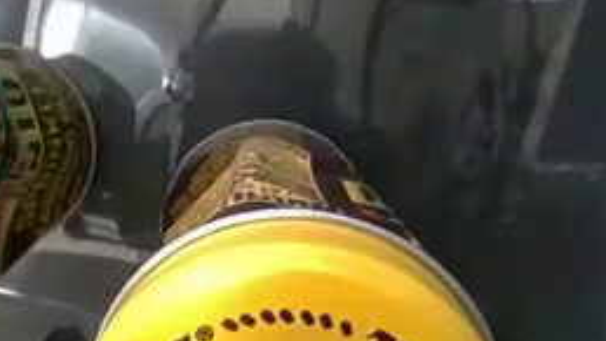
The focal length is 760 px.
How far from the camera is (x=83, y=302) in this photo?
192 millimetres

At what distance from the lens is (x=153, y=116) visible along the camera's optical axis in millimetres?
193

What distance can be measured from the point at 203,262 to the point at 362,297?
1.7 cm

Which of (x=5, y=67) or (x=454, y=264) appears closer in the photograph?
(x=5, y=67)

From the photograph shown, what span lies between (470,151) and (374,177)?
2.5 cm

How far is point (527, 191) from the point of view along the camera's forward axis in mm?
200

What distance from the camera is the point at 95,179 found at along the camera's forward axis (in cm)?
19.1

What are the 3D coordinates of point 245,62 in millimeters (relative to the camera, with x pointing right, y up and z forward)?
(-15, 27, 195)

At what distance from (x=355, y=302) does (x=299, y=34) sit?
0.13 metres

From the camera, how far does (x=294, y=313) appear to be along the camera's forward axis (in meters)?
0.08

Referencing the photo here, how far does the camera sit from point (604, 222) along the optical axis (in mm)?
170

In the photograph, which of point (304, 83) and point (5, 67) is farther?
point (304, 83)

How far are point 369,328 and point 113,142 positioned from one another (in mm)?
129

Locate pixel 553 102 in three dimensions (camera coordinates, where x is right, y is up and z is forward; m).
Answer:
(0.061, 0.016, 0.199)

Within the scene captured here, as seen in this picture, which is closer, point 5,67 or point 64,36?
point 5,67

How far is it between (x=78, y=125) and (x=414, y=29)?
0.286 ft

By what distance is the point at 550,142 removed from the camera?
0.20 m

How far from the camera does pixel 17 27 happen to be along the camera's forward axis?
0.19m

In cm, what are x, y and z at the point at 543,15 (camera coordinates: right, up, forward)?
(5.8, 3.7, 19.9)

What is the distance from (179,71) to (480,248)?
89mm

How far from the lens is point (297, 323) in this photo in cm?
7.6
